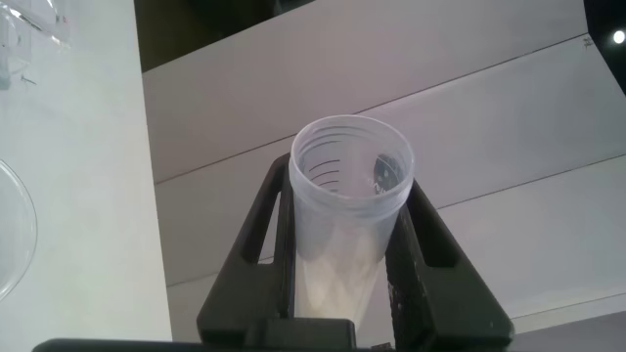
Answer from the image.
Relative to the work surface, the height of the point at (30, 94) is 0.000 meters.
